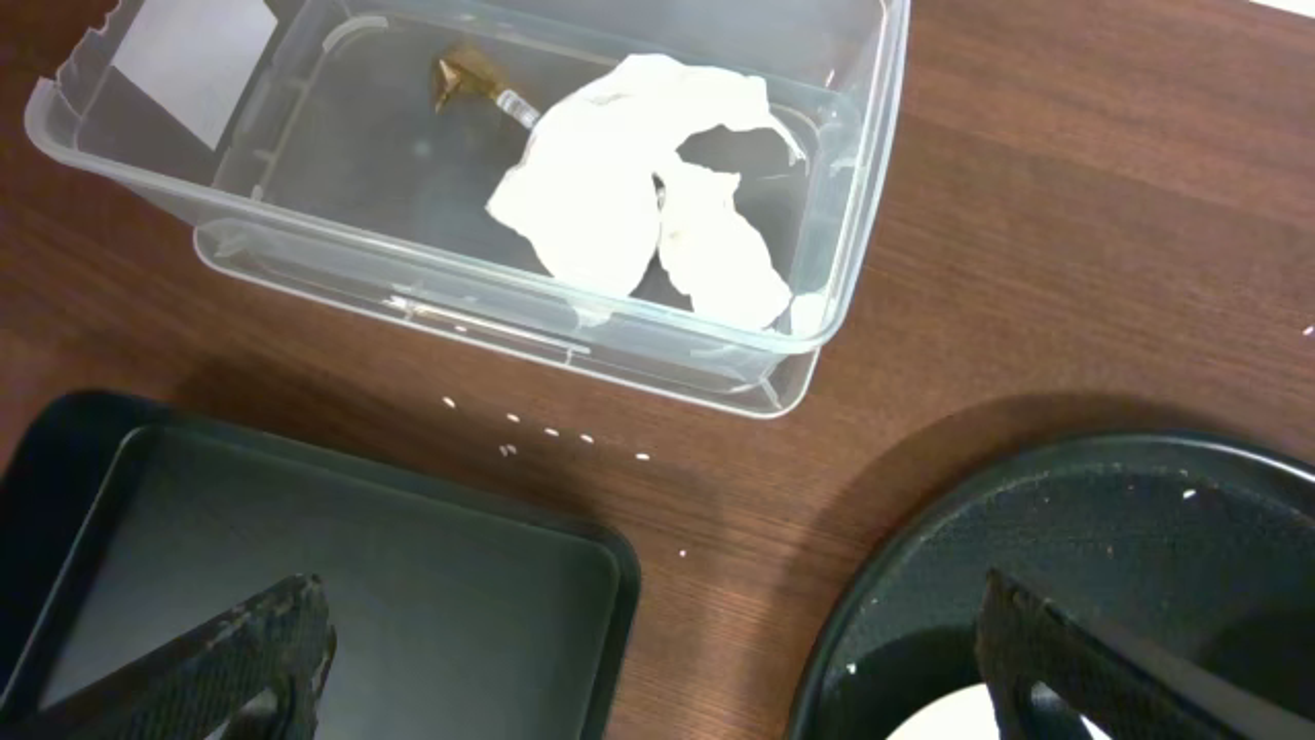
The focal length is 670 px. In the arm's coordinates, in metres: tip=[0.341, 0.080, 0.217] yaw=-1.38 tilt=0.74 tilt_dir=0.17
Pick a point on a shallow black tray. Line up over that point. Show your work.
Shallow black tray: pixel (167, 506)
Spot straight below the gripper: (648, 578)
Gap right in the image ≈ -0.231 m
Gap up in the image ≈ 0.031 m
Image right, in the arm's axes = (cos(yaw), sin(yaw)) = (cos(-1.38), sin(-1.38)) = (0.190, -0.982)
Image up, in the arm's axes = (-sin(yaw), cos(yaw)) = (0.982, 0.190)
Move = gap right × image right + gap up × image up = -0.231 × (0.190, -0.982) + 0.031 × (0.982, 0.190) = (-0.013, 0.233) m
New position = tip + move = (0.341, 0.080) + (-0.013, 0.233) = (0.328, 0.313) m
Distance to move = √((-0.013)² + 0.233²) = 0.233 m
Lined up before the move (within 0.02 m)? 0.233 ≥ 0.02, so no
